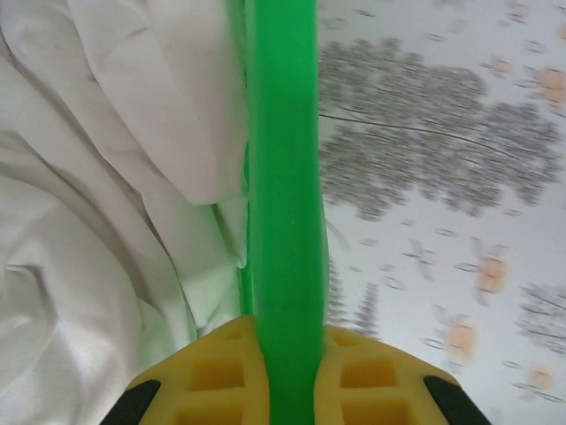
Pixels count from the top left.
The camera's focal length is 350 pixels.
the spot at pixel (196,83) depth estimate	11.6 centimeters
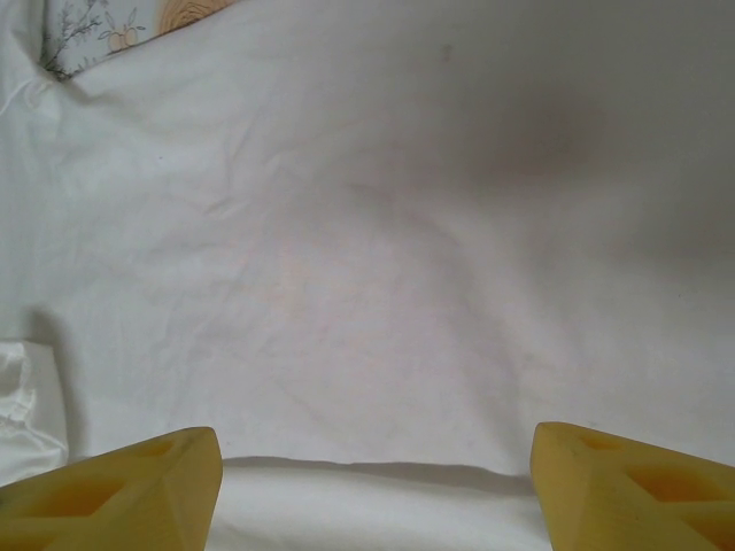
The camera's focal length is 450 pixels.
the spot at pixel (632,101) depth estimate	13.0 centimeters
